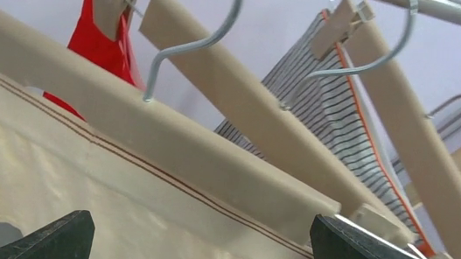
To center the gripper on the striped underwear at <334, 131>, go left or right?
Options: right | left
right
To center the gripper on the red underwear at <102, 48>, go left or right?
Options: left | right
left
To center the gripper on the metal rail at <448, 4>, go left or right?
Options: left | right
right
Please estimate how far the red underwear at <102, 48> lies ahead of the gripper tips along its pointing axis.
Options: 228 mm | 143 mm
143 mm
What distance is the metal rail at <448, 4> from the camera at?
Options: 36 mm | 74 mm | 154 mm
154 mm
